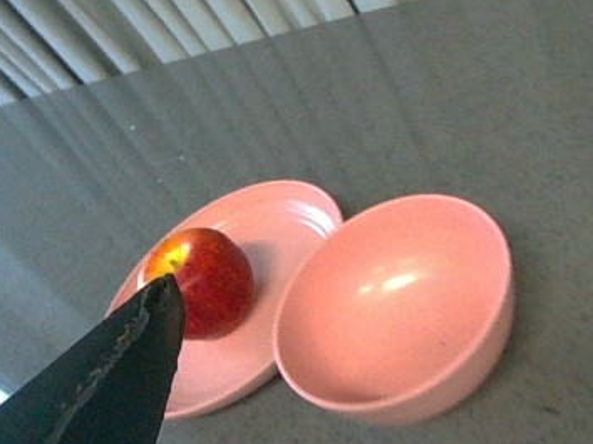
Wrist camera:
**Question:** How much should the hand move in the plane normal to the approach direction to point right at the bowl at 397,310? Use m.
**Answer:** right: 0.002, down: 0.218

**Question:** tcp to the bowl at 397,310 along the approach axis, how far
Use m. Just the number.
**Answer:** 0.218

